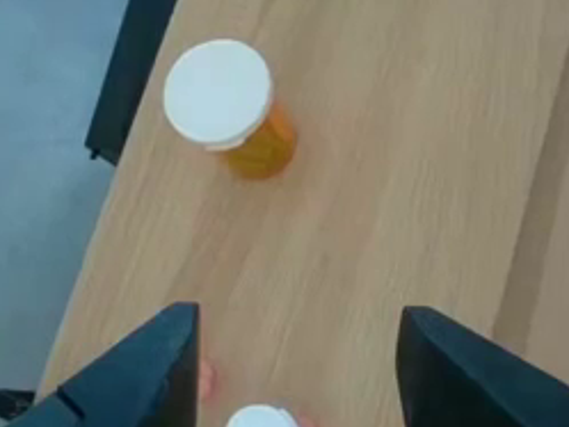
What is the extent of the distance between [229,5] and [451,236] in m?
0.164

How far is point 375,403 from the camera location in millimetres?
317

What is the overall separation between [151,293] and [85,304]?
34 millimetres

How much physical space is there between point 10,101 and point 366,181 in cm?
130.3

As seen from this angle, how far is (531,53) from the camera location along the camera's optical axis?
344 mm

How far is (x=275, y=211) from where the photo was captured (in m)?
0.349

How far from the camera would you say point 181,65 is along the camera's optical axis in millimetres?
304

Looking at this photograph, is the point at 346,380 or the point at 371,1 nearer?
the point at 346,380

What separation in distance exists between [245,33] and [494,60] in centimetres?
12.2

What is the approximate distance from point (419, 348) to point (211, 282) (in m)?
0.254

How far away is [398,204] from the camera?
0.338m

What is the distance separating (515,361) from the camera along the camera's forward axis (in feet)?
0.278

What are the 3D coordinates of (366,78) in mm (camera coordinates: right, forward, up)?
(39, 357, 64)

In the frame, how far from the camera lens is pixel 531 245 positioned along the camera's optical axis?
1.521 feet

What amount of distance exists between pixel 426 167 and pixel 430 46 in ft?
0.198

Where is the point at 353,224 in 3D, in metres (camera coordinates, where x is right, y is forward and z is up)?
(0.030, 0.340, -0.005)

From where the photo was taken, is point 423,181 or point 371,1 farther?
point 371,1

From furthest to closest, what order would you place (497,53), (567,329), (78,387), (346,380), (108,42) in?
(108,42) > (567,329) > (497,53) > (346,380) > (78,387)

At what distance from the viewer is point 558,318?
1.474 feet

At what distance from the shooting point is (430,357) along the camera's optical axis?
0.301 ft

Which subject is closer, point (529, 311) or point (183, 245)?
point (183, 245)

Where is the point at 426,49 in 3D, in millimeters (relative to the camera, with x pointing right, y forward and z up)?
(66, 355, 78)

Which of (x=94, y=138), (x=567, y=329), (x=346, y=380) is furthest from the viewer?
(x=94, y=138)
